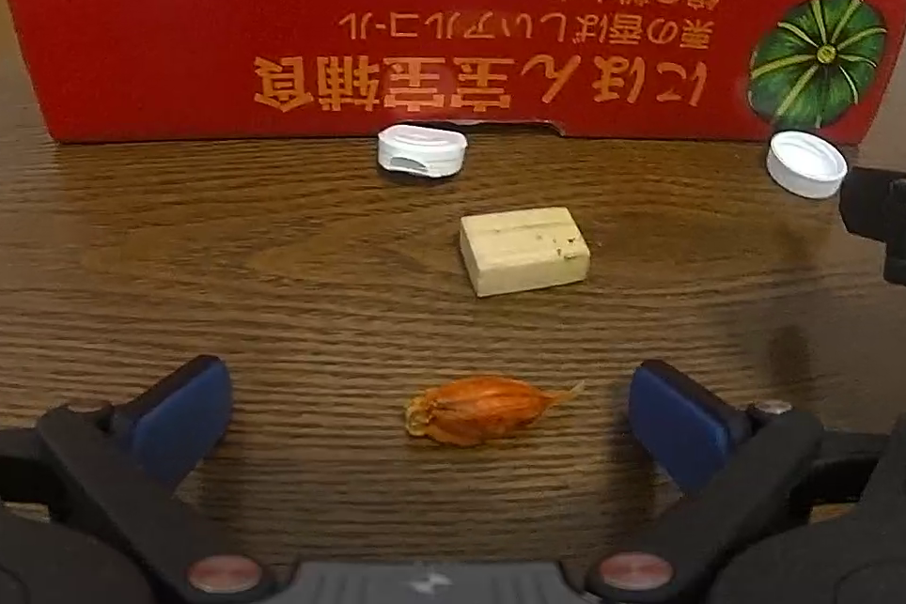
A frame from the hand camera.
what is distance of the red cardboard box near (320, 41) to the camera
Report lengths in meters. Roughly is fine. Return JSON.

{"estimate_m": 0.22}

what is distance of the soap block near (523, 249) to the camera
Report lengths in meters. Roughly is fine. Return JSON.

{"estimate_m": 0.18}

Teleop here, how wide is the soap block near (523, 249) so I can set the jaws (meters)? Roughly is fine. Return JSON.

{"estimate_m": 0.02}

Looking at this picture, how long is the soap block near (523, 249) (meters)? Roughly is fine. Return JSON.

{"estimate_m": 0.03}

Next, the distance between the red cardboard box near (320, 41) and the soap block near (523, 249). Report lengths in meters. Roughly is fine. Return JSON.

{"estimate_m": 0.09}

